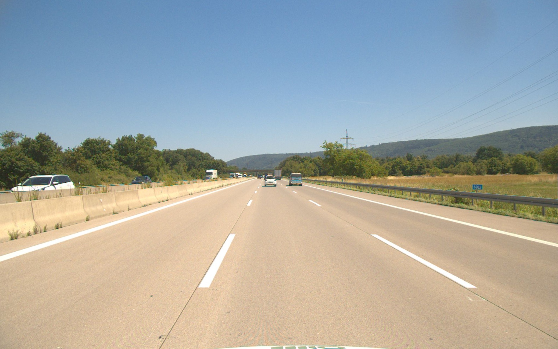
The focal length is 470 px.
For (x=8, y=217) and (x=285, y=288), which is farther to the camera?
(x=8, y=217)

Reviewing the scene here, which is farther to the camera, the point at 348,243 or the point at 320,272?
the point at 348,243

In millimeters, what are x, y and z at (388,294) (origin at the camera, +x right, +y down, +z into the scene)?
(1383, 1534, 6174)

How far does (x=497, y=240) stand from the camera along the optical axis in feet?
36.9

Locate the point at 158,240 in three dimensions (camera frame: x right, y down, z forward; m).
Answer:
(-2.99, 1.56, 11.21)

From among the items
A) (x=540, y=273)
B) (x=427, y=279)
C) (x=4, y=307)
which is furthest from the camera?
(x=540, y=273)

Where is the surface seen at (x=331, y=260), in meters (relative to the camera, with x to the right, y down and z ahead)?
(0.89, 1.54, 8.61)

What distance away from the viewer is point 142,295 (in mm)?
6085

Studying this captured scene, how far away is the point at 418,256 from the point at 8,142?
74172 mm

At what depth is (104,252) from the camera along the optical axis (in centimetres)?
946

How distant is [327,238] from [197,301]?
237 inches

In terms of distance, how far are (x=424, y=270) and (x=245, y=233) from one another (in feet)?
19.1

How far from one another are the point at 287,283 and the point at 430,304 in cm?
204

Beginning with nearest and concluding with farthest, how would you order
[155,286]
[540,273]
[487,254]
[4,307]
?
1. [4,307]
2. [155,286]
3. [540,273]
4. [487,254]

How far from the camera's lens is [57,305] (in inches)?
218

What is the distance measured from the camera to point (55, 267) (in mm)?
7854

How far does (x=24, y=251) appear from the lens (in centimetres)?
957

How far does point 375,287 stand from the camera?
6.50 metres

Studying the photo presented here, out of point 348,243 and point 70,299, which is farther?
point 348,243

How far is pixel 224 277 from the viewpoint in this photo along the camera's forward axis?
7115 mm

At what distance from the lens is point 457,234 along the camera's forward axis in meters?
12.4

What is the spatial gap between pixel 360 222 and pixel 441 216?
4.12 m

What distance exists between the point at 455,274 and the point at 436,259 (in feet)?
4.09
